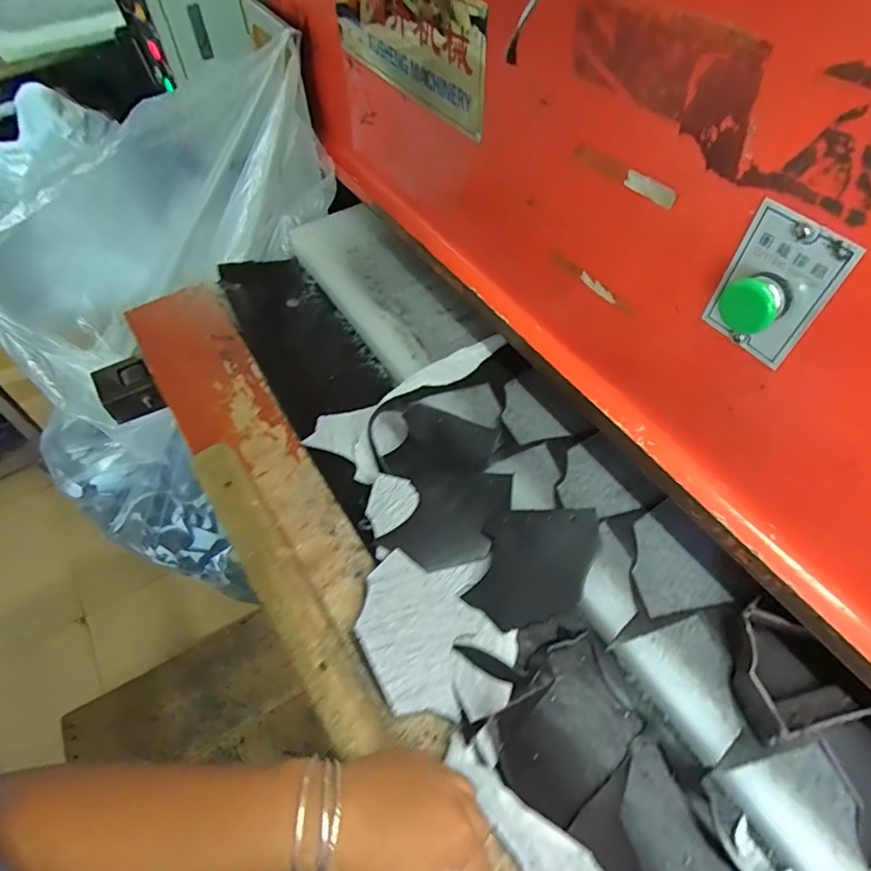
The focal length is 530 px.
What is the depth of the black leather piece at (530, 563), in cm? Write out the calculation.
Edges: (461, 596), (580, 596)
Physical span ≈ 11.1 cm
Apparent span = 580 - 461 = 119 px
Distance = focal length * physical span / apparent span = 530 * 11.1 / 119 = 49.4 cm
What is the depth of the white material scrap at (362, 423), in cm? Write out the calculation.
Edges: (499, 335), (358, 482)
Physical span ≈ 23.4 cm
Apparent span = sqrt((499 - 358)^2 + (482 - 335)^2) = 204 px
Distance = focal length * physical span / apparent span = 530 * 23.4 / 204 = 60.8 cm
